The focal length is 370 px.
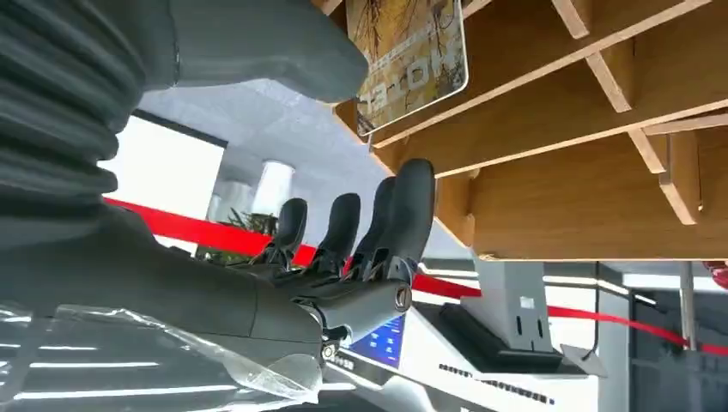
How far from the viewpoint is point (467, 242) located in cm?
21.0

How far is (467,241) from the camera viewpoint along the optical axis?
0.690ft

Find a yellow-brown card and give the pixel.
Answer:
(412, 56)
